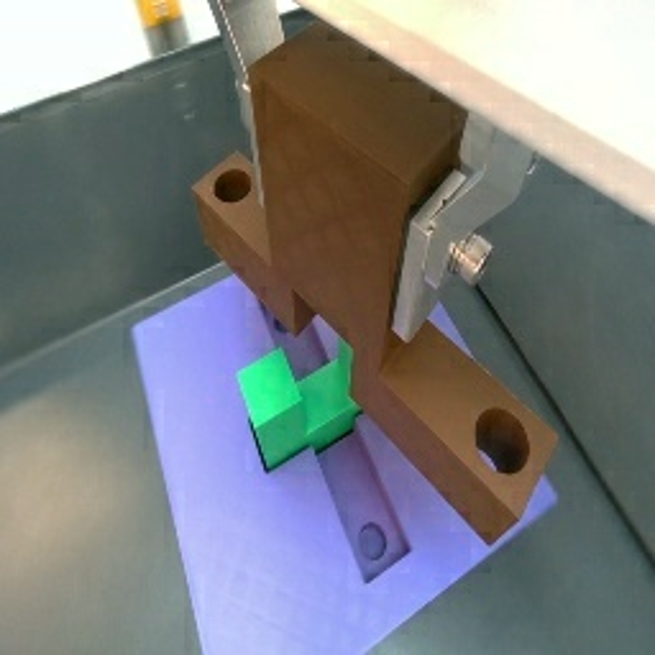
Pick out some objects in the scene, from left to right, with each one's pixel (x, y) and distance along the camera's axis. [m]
1. purple board: [272, 566]; 0.247 m
2. green plastic block: [275, 405]; 0.233 m
3. green plastic block: [331, 413]; 0.277 m

